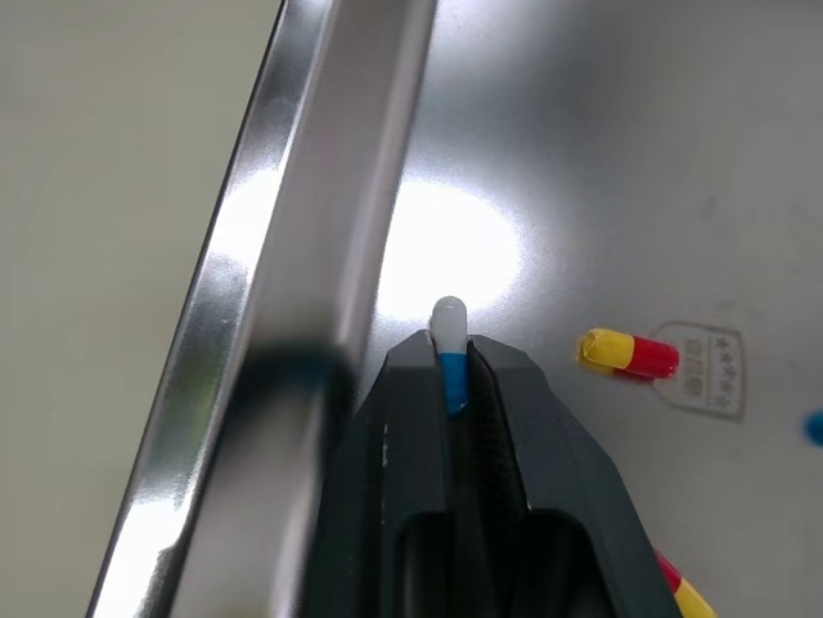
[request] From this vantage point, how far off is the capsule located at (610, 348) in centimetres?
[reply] 10.8 centimetres
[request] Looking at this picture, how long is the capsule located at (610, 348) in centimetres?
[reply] 2.3 centimetres
